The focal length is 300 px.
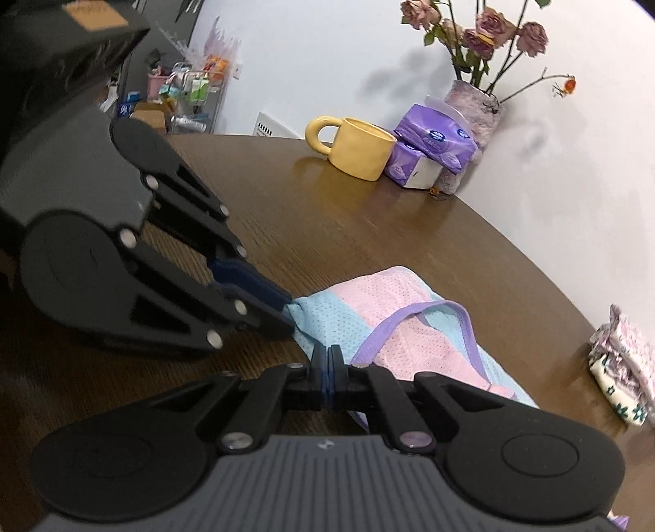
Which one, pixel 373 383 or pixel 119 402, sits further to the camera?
pixel 119 402

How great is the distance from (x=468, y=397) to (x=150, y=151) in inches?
6.80

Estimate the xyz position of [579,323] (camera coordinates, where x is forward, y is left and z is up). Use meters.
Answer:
(0.430, -0.480, -0.090)

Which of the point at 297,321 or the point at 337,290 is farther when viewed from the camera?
the point at 337,290

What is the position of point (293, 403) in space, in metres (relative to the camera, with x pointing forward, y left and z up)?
(0.091, 0.011, -0.040)

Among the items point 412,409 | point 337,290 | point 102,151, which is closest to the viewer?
point 412,409

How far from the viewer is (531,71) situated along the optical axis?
0.451m

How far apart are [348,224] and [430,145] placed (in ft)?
0.842

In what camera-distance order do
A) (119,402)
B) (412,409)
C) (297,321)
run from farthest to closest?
(297,321) → (119,402) → (412,409)

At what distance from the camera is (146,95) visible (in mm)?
1874

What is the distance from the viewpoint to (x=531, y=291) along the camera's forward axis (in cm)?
42.3

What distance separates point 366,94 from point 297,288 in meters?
0.808

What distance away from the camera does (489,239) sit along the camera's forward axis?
0.514 meters

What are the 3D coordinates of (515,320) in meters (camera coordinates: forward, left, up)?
(0.329, -0.236, -0.055)

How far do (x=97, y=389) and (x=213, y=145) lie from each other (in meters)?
0.361

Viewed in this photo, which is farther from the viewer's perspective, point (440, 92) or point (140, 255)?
point (440, 92)

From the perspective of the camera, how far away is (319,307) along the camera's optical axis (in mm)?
192

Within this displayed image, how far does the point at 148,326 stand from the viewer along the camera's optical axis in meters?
0.100

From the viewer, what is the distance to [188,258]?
8.44 inches

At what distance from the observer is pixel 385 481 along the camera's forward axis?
4.5 cm

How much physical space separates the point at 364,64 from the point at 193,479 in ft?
3.346

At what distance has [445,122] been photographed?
0.461 m

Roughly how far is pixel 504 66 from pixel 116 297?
65.2 cm
